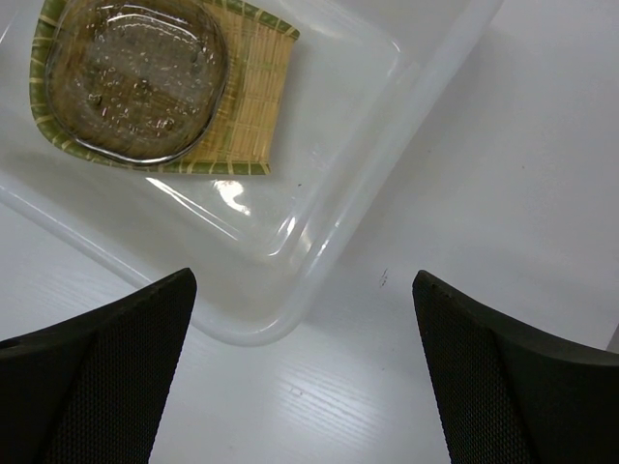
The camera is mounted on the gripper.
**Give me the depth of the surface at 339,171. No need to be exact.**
About 36 cm.

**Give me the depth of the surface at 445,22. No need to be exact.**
About 35 cm.

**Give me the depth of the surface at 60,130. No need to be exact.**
About 31 cm.

